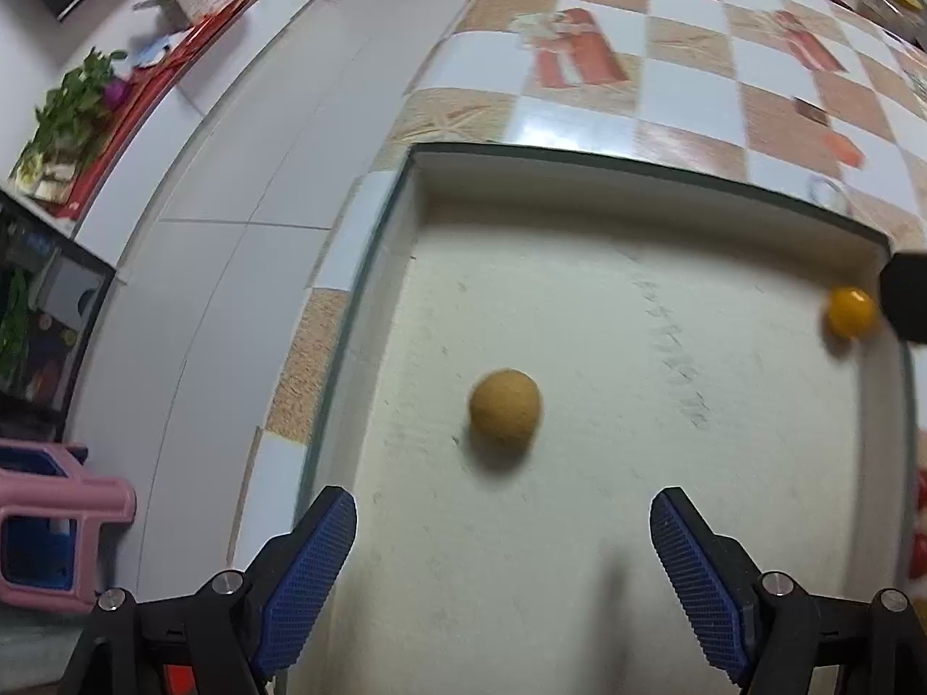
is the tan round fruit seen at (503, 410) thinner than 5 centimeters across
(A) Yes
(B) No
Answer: A
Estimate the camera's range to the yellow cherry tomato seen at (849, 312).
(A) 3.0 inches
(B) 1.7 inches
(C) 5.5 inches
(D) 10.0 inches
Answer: C
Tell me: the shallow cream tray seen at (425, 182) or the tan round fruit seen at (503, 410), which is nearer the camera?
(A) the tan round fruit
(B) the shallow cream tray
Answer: A
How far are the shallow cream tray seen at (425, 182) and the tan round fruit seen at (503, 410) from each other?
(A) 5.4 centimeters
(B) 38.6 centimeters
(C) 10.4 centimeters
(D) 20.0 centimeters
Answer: C
